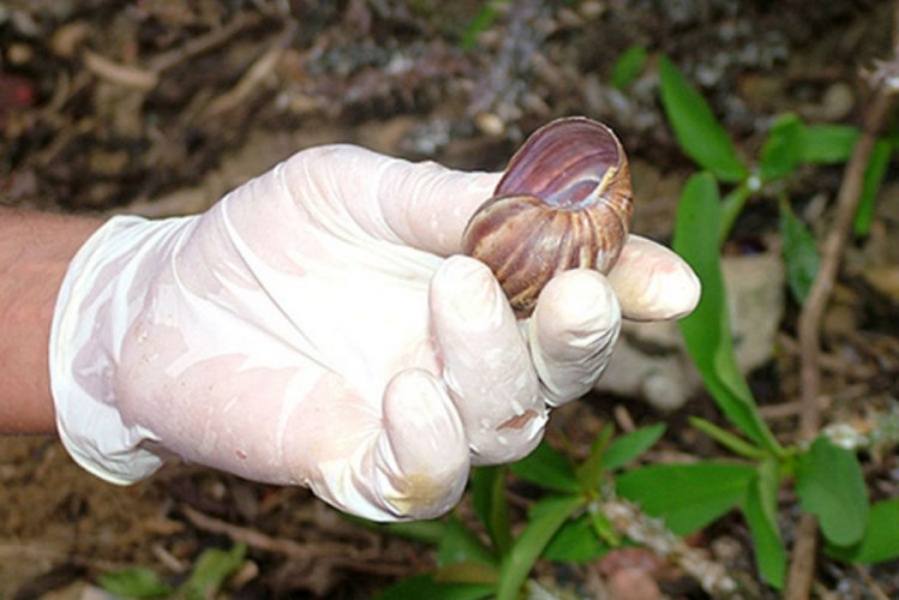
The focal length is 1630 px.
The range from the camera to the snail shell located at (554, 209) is 36cm.
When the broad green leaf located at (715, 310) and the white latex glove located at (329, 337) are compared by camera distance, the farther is the broad green leaf.
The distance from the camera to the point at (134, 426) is 44cm.
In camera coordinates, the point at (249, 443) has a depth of 41cm.
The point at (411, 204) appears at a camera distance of 41cm.
